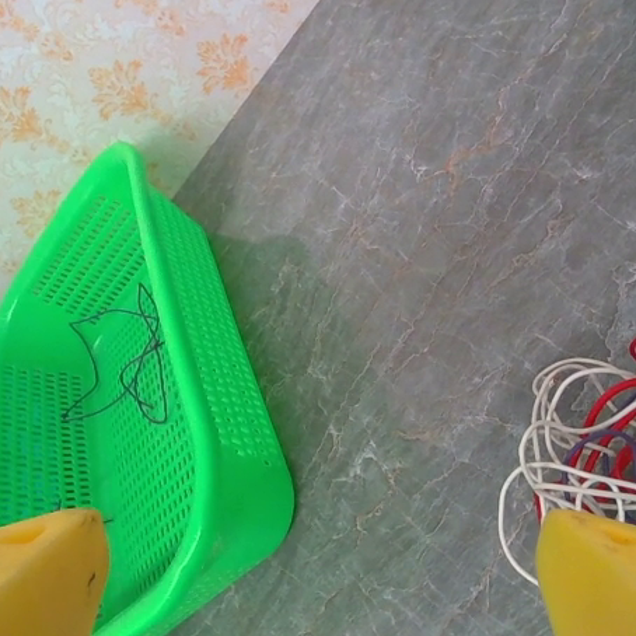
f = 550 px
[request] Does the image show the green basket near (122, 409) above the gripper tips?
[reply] yes
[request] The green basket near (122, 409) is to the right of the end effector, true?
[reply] no
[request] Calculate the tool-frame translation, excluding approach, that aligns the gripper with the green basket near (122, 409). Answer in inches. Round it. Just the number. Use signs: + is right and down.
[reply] -7, 8
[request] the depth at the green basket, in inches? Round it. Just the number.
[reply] 19
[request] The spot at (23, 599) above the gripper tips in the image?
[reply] no
